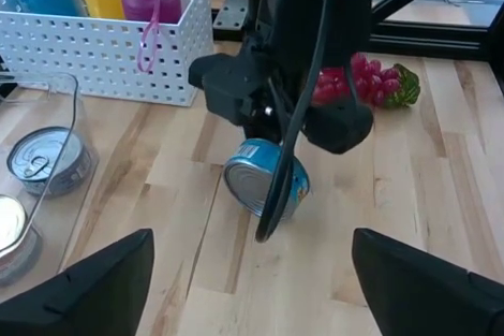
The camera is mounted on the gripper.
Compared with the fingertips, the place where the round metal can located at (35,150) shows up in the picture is higher.
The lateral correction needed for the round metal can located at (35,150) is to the left.
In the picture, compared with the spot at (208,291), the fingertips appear higher.
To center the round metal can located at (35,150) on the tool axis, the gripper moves 23.2 centimeters left and 5.0 centimeters down.
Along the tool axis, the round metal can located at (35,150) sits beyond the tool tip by 29.5 centimeters.
